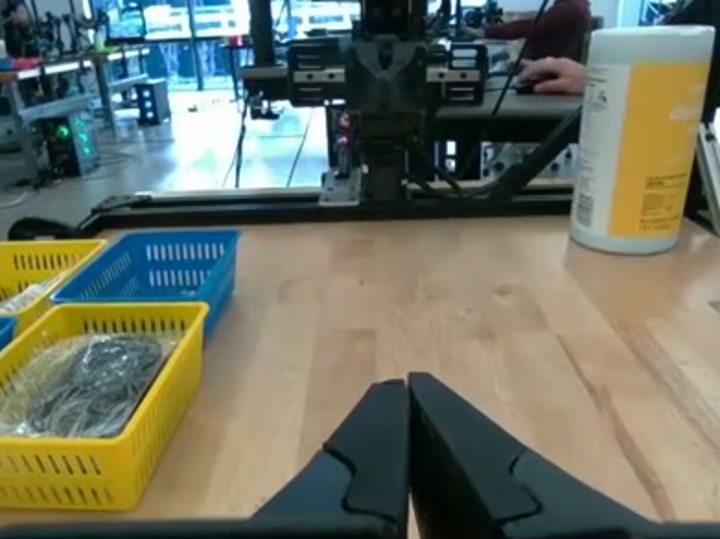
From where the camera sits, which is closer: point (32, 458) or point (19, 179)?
point (32, 458)

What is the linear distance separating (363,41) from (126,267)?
0.977 feet

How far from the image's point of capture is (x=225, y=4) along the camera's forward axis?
4.23 meters

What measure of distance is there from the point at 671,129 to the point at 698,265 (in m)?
0.13

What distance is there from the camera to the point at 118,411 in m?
0.32

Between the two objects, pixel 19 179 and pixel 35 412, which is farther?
pixel 19 179

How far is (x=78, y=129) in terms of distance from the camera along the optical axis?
157.17 inches

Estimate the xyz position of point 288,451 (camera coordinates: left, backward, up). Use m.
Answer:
(0.043, -0.351, -0.109)

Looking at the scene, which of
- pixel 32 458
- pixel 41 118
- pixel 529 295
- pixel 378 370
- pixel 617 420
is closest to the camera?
pixel 32 458

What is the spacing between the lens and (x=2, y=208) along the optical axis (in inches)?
141.14

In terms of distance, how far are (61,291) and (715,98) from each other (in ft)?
2.11

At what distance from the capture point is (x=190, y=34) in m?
4.31

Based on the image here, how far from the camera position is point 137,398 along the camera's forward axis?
1.097 ft

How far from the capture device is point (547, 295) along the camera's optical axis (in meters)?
0.53

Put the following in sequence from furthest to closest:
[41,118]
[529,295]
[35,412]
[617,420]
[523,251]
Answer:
[41,118], [523,251], [529,295], [617,420], [35,412]

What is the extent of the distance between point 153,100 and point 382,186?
4.16 m

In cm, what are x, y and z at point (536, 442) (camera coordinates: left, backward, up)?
(-10.4, -34.9, -10.2)

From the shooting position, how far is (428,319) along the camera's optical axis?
49.5 centimetres

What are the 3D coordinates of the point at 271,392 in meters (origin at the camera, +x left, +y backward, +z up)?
(0.061, -0.406, -0.085)

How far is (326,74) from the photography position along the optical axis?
1.840ft

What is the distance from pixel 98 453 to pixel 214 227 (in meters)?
0.51

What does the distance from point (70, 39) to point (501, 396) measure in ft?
15.24

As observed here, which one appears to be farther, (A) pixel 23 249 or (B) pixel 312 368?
(A) pixel 23 249
